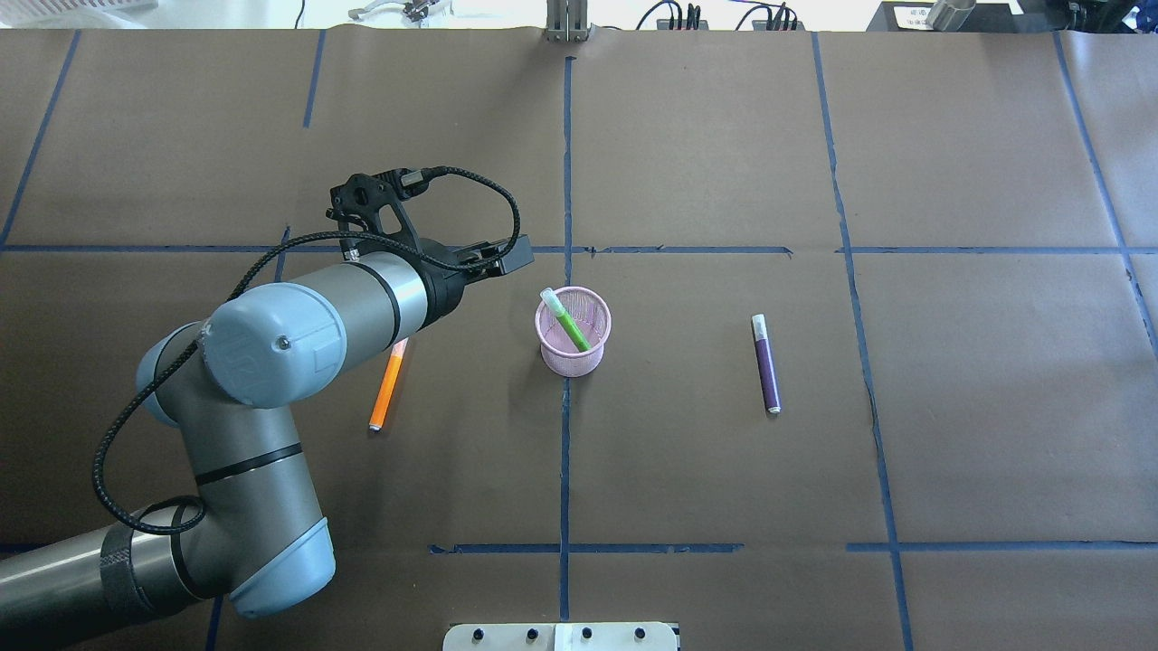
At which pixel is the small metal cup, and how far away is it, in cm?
(948, 15), 107.4 cm
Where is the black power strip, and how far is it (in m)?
(675, 21), 1.135 m
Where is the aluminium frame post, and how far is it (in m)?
(566, 20), 0.992 m
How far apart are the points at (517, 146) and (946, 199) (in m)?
0.641
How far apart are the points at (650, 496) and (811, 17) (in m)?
0.963
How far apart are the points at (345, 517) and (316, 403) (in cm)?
15.3
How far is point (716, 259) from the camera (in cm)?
89.4
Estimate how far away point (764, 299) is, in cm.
87.2
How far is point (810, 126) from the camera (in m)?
0.977
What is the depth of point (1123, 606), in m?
0.738
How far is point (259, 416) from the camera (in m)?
0.463
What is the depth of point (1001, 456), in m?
0.799
